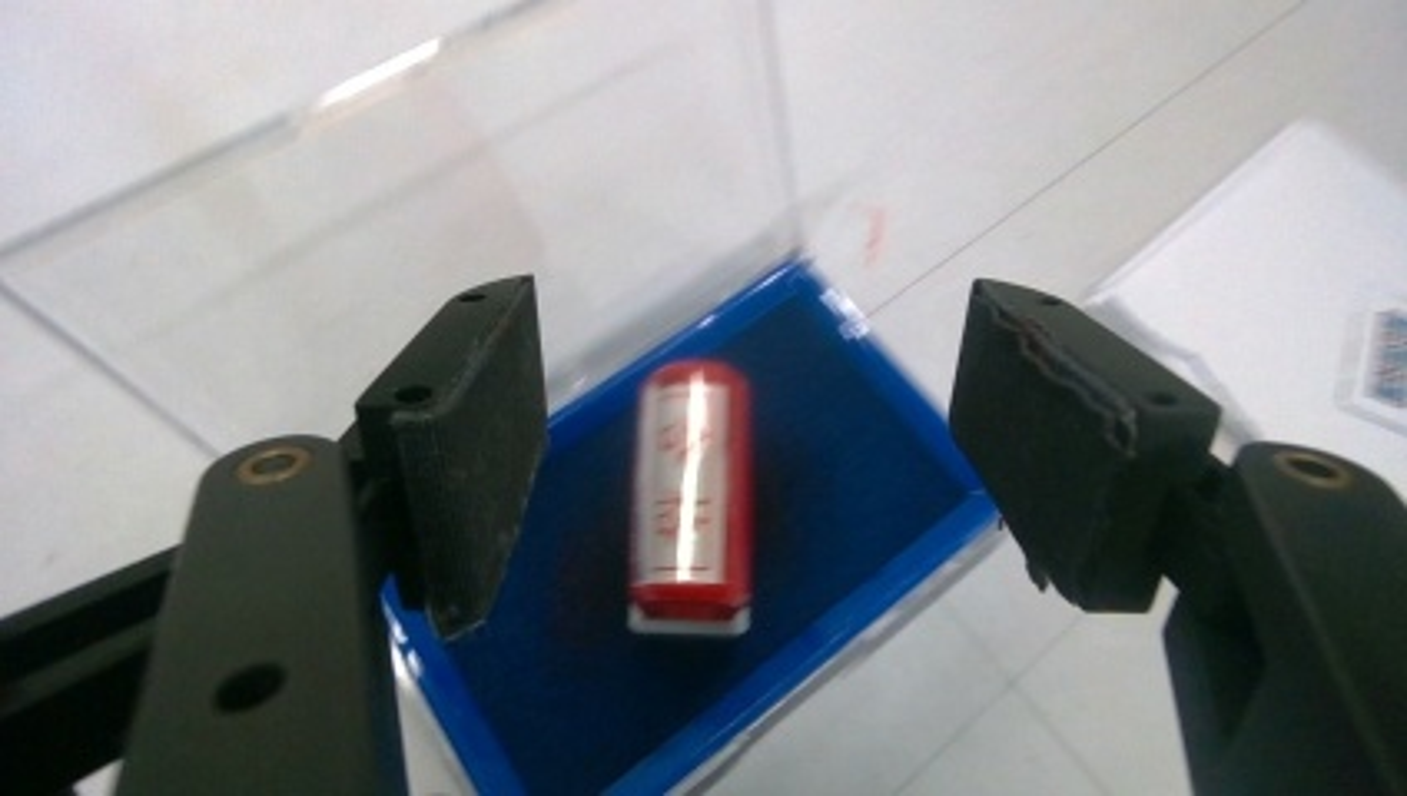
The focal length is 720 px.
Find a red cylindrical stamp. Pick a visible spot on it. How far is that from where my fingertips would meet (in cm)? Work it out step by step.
Where the fingertips would meet: pixel (735, 367), depth ≈ 10.8 cm
Red cylindrical stamp: pixel (691, 512), depth ≈ 14.0 cm
Forward = object depth - fingertip depth = 14.0 - 10.8 = 3.2 cm
Right of the fingertips ≈ -0.7 cm
Down from the fingertips ≈ 2.7 cm
Straight-line distance = √(forward² + right² + down²) = √(3.2² + (-0.7)² + 2.7²) = 4.2 cm
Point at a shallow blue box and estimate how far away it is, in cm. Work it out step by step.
Location: (582, 708)
Edges: (449, 735), (898, 373)
Apparent size = √((898 - 449)² + (735 - 373)²) = 577 px
Real size ≈ 12.9 cm
Depth = focal length × real size / apparent size = 720 × 12.9 / 577 = 16.1 cm
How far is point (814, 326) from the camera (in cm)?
18.3
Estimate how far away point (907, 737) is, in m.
0.16
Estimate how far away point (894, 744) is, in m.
0.16
